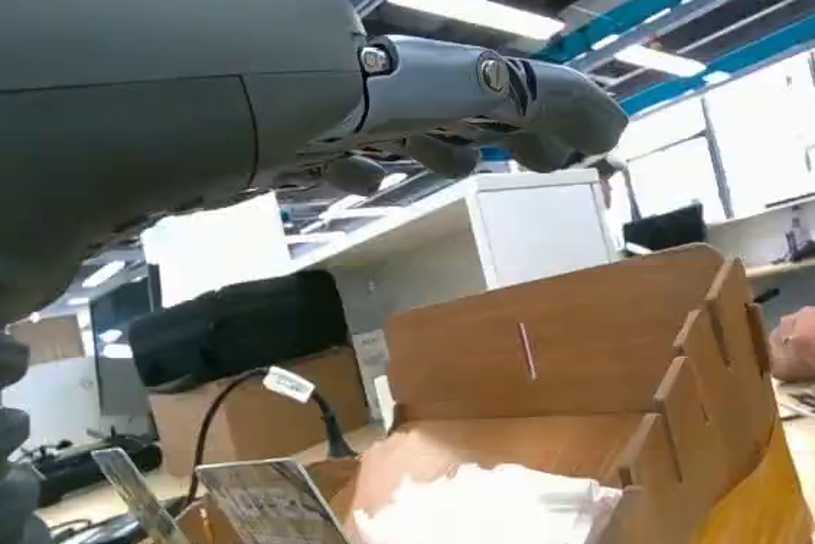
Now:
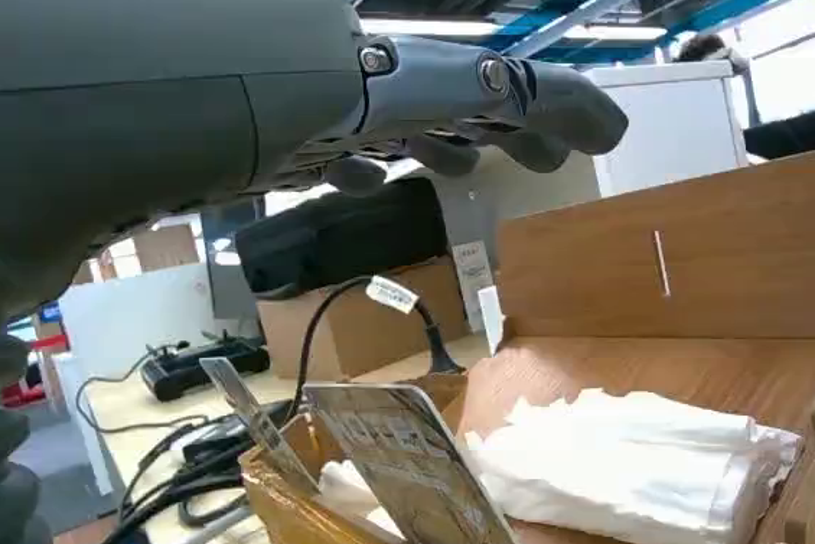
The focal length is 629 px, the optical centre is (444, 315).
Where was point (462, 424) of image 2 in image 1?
[354, 504]
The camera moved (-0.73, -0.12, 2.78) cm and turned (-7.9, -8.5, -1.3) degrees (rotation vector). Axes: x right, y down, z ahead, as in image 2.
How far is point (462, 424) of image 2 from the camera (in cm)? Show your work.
In image 1: (354, 504)
Lens distortion: small
Without the rotation = (354, 504) rotated by (7.9, 8.5, 1.3) degrees = (446, 410)
Disparity in x = 446 - 462 = -16 px
Pixels from centre = 446 - 444 = 2 px
Depth = (focal length · move right - pixels from centre · move ahead) / disparity = (629 · (-0.73) - 2 · 2.78) / (-16) = (-459.17 - 5.56) / (-16) = -464.73 / (-16) = 29.0 cm
